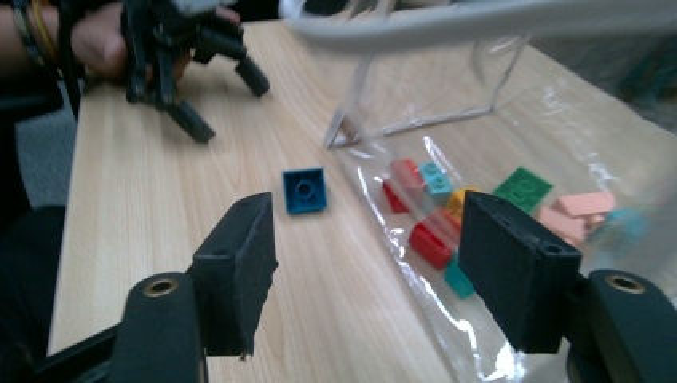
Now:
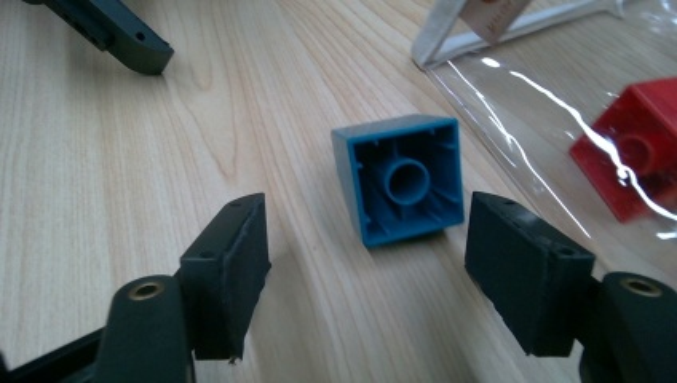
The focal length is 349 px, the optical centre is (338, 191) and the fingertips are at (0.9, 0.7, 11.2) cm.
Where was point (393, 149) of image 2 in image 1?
[301, 178]
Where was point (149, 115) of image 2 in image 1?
[201, 161]
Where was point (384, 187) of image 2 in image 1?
[295, 191]
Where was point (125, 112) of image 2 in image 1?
[190, 159]
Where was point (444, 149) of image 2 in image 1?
[319, 178]
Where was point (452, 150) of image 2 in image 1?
[321, 178]
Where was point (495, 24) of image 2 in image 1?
[350, 134]
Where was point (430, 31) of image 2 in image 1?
[329, 133]
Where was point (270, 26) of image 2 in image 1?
[260, 123]
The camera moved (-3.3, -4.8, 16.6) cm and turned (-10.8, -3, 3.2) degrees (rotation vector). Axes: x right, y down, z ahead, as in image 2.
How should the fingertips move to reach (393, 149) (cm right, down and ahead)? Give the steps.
Match in image 1: (301, 178)
Lens distortion: small
Corrected for the turn = (301, 178) rotated by (10.8, 3, -3.2) degrees = (316, 113)
Shift in x = 316 - 393 = -77 px
Pixels from centre = 316 - 338 = -22 px
Depth = (focal length * move right - pixels from centre * move ahead) / shift = (349 * (-3.3) - (-22) * 16.6) / (-77) = (-1151.7 - (-365.2)) / (-77) = -786.5 / (-77) = 10.2 cm
Right of the camera = (x - centre x) * depth / focal length = (393 - 338) * 10.2 / 349 = 1.6 cm
Down from the camera = (y - centre y) * depth / focal length = (149 - 191) * 10.2 / 349 = -1.2 cm
Offset = (right, down, depth) - fingertips = (1.6, -1.2, 10.2) - (0.9, 0.7, 11.2) = (0.7, -1.9, -1.0) cm
Between the fingers? no
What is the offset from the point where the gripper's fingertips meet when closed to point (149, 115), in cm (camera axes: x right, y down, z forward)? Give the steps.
Match in image 1: (201, 161)
Lens distortion: small
Corrected for the turn = (201, 161) rotated by (10.8, 3, -3.2) degrees = (214, 102)
Shift in x = 214 - 149 = 65 px
Pixels from centre = 214 - 338 = -124 px
Depth = (focal length * move right - pixels from centre * move ahead) / shift = (349 * (-3.3) - (-124) * 16.6) / 65 = (-1151.7 - (-2058.4)) / 65 = 906.7 / 65 = 13.9 cm
Right of the camera = (x - centre x) * depth / focal length = (149 - 338) * 13.9 / 349 = -7.5 cm
Down from the camera = (y - centre y) * depth / focal length = (115 - 191) * 13.9 / 349 = -3.0 cm
Offset = (right, down, depth) - fingertips = (-7.5, -3.0, 13.9) - (0.9, 0.7, 11.2) = (-8.4, -3.7, 2.7) cm
Between the fingers? no
